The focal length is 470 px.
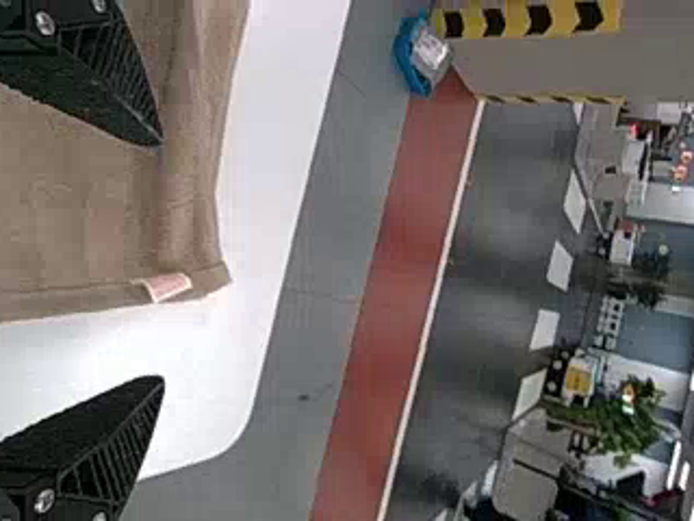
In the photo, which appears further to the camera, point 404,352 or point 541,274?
point 541,274

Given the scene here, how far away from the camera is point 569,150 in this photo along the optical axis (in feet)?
18.999

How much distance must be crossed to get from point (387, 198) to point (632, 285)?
41.874ft

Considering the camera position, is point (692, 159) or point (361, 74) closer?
point (361, 74)

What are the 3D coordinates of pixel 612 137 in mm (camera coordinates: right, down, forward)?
(3499, -1616, 6154)

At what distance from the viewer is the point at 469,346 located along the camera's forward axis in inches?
150.75

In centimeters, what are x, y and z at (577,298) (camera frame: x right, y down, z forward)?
(452.4, 74.5, 919.3)

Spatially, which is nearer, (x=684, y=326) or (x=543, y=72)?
(x=543, y=72)

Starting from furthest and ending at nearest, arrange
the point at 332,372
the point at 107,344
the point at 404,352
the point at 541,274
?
the point at 541,274 → the point at 404,352 → the point at 332,372 → the point at 107,344

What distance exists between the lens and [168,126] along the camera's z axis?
0.965 ft

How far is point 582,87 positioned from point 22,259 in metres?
2.665

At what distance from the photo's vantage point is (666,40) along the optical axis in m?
1.823

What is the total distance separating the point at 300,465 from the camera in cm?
208.2

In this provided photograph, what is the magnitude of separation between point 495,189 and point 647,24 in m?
1.870

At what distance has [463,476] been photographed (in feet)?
14.912

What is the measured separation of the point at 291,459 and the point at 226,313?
1829 millimetres

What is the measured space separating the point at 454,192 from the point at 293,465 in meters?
1.825

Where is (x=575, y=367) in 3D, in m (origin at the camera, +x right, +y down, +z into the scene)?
(3.815, 1.793, 7.823)

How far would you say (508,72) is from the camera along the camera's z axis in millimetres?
2395

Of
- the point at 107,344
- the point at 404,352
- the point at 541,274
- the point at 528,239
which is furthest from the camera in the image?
the point at 541,274

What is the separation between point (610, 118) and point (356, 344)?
5.773m

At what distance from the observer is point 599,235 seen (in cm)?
1006.4

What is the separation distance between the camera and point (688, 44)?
1.813 m
